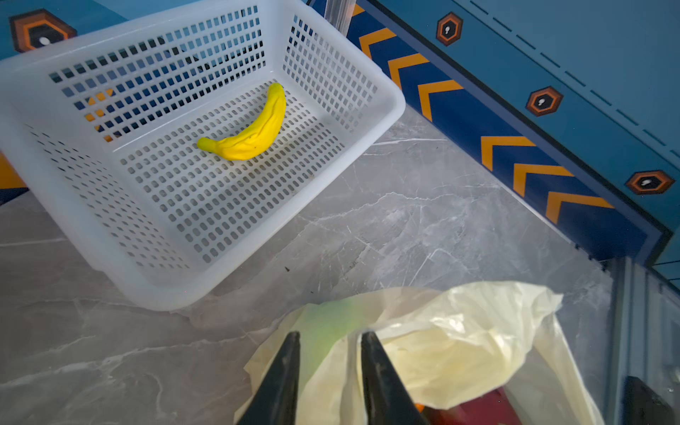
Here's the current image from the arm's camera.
Should the hand be moved left or right to match up with the banana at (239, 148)?
1: right
2: left
Answer: 2: left
What's the camera depth reading for the banana?
1: 307 mm
2: 536 mm
3: 1631 mm
4: 935 mm
Answer: 1: 307 mm
Quick one: in the hand's frame, is the banana up or down from the tool line, and how far?
Answer: 15 mm up
